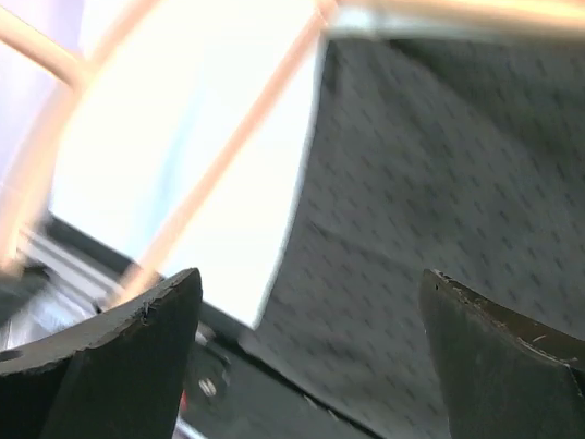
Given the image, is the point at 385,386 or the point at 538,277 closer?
the point at 538,277

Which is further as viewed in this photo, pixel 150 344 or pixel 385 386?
pixel 385 386

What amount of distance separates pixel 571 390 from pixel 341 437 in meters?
0.422

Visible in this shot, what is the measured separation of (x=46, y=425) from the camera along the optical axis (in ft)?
0.217

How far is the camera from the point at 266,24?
46.2 cm

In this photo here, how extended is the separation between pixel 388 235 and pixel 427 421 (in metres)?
0.167

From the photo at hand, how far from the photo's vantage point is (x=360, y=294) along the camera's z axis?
40.9 cm

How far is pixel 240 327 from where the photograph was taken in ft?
1.616

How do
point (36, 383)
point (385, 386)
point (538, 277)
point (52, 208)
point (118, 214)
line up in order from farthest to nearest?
point (52, 208) → point (118, 214) → point (385, 386) → point (538, 277) → point (36, 383)

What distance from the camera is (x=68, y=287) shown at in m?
0.637

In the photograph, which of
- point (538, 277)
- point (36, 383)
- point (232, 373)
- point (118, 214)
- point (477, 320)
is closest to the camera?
point (36, 383)

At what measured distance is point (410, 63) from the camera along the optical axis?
36.2 centimetres

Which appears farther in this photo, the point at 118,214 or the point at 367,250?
the point at 118,214

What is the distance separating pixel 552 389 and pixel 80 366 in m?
0.080

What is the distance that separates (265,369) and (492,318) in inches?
16.29

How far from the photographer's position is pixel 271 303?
45.1 centimetres

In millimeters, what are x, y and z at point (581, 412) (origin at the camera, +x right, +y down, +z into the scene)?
(42, 28, 59)

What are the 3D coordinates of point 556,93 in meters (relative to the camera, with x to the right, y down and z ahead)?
(0.192, -0.092, 0.300)

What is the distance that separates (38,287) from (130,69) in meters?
0.383

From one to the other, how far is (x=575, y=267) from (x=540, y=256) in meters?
0.026

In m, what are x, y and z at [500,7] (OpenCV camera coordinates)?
(0.153, -0.157, 0.307)

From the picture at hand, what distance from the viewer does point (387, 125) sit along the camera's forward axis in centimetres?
37.4

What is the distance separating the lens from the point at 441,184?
374 mm
